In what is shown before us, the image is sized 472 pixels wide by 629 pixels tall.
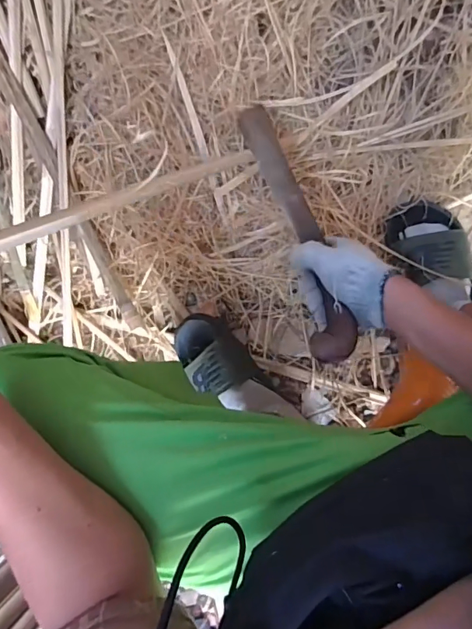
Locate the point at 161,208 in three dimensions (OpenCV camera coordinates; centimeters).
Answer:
(-12.4, -17.8, 78.1)

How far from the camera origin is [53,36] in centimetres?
75.8

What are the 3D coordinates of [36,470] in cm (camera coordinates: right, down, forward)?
(-15.4, 12.2, 36.2)

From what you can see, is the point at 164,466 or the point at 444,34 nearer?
the point at 164,466

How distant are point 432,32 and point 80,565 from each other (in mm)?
764

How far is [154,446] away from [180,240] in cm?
41.3

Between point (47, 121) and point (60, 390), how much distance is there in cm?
54.4

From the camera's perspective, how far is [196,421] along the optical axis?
46.4 centimetres

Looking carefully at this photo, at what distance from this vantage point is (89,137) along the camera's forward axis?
30.81 inches

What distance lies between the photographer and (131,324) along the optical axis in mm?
804

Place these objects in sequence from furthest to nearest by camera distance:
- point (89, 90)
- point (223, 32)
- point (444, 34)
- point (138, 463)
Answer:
point (89, 90) → point (223, 32) → point (444, 34) → point (138, 463)

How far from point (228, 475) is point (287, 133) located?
542 mm

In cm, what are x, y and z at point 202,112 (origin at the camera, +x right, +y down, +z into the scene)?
(-5.2, -31.7, 73.0)

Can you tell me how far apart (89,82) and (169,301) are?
1.258 feet

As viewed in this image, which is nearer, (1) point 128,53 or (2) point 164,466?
(2) point 164,466

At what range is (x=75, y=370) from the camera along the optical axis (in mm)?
449

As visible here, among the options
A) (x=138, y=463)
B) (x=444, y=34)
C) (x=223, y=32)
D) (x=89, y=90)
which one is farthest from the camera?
(x=89, y=90)

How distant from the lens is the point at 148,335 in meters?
0.839

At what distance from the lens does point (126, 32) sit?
0.723 metres

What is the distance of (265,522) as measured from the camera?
0.438m

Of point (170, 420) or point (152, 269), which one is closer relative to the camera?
point (170, 420)

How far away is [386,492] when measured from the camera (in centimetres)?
29.8

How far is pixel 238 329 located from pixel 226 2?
50.9cm
